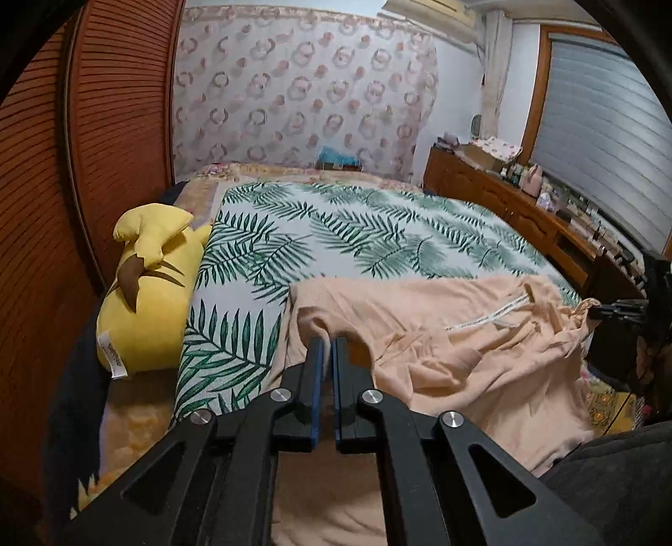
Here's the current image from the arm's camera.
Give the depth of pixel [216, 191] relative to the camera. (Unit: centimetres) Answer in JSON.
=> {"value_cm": 96.9}
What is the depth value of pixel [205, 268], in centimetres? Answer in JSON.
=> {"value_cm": 26.0}
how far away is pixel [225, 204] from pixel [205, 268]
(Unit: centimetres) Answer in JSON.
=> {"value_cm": 16.7}
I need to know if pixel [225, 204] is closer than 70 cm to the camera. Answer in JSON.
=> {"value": true}
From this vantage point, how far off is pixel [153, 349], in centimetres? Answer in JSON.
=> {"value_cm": 29.6}
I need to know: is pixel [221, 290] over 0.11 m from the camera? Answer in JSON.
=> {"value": true}
